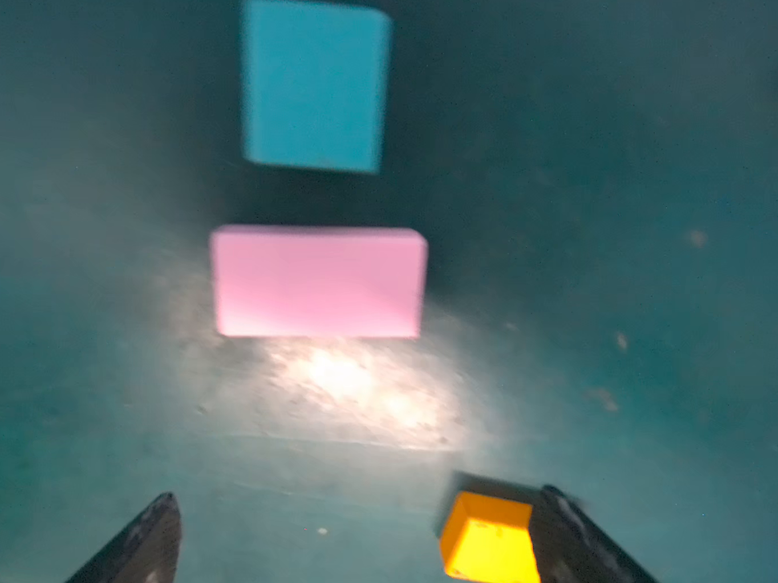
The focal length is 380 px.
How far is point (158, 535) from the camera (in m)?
0.08
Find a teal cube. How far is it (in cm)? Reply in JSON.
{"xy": [313, 47], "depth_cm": 8.1}
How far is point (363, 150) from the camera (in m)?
0.09
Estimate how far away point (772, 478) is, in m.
0.16
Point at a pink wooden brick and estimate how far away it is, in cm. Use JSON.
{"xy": [299, 280], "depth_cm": 11.0}
